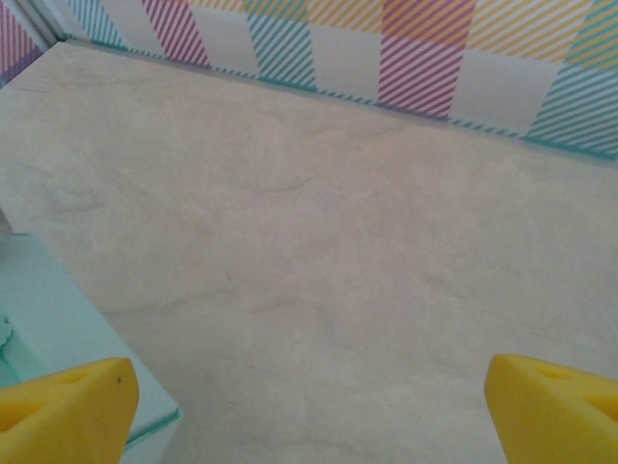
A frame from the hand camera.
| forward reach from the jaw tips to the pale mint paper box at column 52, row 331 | 7 centimetres |
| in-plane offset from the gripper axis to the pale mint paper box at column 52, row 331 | left 12 centimetres, down 4 centimetres |
